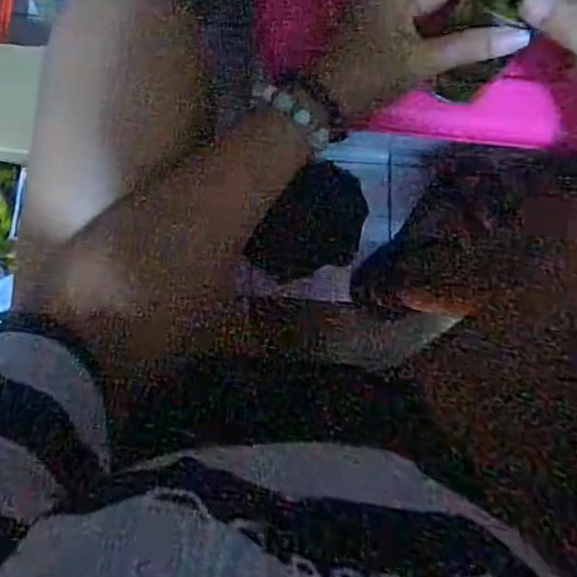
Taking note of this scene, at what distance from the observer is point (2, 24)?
2.069ft

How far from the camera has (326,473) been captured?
0.32 meters

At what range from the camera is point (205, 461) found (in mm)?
290

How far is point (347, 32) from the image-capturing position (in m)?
0.36
